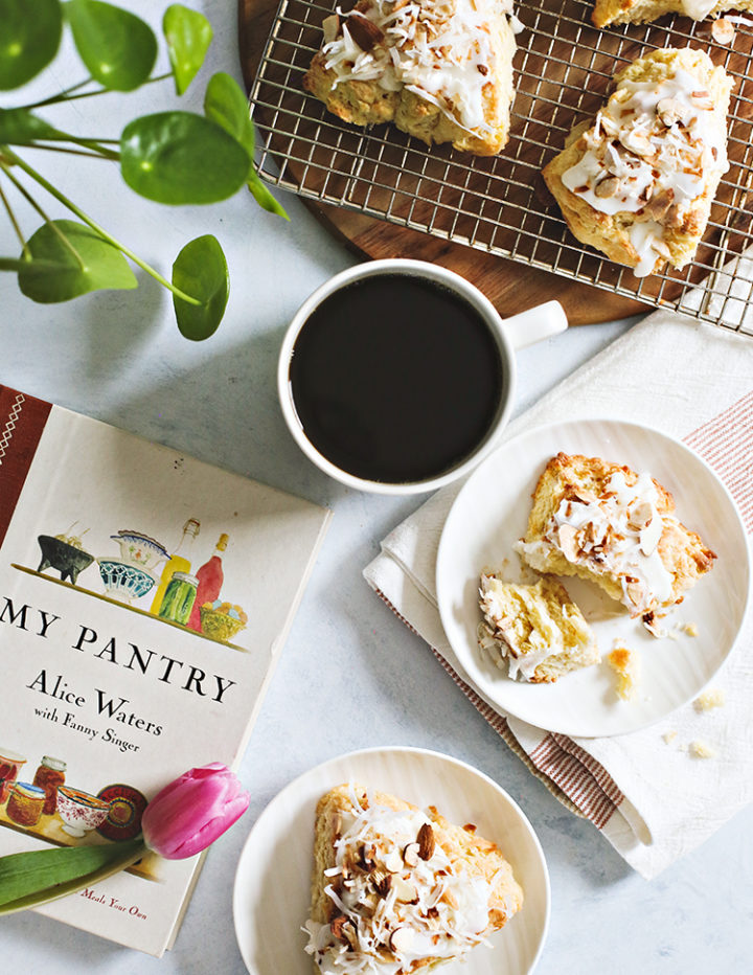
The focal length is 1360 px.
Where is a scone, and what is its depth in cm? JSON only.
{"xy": [647, 162], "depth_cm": 55.2}
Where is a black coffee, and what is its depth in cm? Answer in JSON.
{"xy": [396, 379], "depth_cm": 55.4}
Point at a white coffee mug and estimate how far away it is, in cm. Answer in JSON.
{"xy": [474, 300], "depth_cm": 54.9}
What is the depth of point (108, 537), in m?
0.604
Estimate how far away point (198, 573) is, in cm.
60.3
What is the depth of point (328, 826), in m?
0.578
